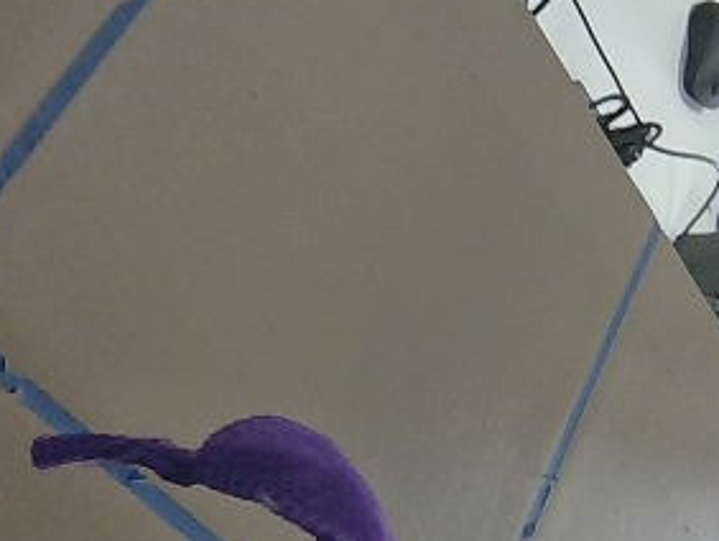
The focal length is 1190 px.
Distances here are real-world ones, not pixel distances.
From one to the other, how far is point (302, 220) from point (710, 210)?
2.092 ft

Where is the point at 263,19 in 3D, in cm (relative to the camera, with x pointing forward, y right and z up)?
(60.4, -4.8, 12.6)

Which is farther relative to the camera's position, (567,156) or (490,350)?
(567,156)

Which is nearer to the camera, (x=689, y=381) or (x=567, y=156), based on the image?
(x=567, y=156)

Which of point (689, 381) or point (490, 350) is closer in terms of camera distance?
point (490, 350)

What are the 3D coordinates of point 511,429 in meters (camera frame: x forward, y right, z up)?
(0.735, 0.095, -0.100)

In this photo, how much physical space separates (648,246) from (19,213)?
50.4cm

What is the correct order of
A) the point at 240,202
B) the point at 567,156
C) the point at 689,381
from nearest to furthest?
the point at 240,202 < the point at 567,156 < the point at 689,381

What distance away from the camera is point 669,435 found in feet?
2.865

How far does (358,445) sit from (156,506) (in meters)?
0.131

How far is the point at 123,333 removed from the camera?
53.7cm

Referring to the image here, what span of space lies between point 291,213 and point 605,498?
0.339m

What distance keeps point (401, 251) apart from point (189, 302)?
15.1 centimetres

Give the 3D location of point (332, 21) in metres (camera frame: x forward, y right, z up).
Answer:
(0.637, -0.014, 0.133)

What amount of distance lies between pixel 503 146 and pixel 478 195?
41mm

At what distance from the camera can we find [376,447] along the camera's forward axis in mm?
648

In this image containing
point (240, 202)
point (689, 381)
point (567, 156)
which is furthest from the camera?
point (689, 381)

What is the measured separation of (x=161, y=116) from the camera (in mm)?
557

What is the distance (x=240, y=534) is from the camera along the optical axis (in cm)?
57.9

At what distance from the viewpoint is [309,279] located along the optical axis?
0.618 m

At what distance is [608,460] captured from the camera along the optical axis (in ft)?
2.663

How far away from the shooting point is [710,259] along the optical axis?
3.453 ft

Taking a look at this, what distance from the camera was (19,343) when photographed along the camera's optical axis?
1.643 feet
